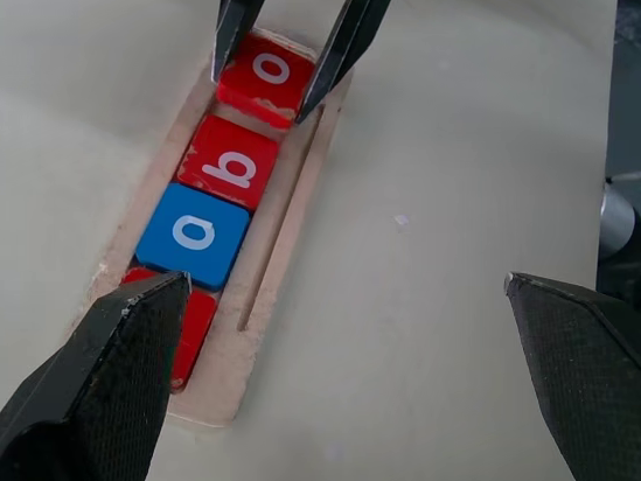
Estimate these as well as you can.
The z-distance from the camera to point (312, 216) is 18.4 centimeters.
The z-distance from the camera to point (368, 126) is 20.7 centimeters.
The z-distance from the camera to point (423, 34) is 23.9 centimeters.
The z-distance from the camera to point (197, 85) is 18.8 centimeters.
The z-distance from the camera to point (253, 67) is 17.8 centimeters.
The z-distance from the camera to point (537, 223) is 21.4 centimeters.
